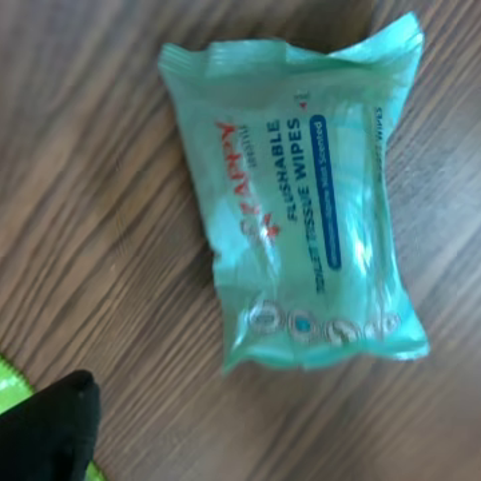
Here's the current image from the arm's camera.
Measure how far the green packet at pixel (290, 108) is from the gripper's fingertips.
Estimated at 7.8cm.
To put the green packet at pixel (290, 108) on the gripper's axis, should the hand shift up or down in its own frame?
It's up in the gripper's frame.
